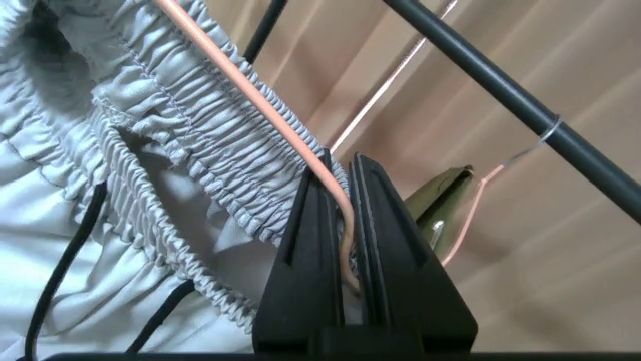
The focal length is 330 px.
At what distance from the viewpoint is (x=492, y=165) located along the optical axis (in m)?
0.525

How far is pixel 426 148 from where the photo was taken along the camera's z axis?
0.583 meters

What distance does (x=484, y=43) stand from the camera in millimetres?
464

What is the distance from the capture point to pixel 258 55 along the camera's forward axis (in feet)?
2.430

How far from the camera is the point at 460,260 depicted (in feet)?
2.033

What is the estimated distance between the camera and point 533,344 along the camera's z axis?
1.933 feet

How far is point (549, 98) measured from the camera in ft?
1.457

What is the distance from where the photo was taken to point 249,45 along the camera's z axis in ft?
2.319
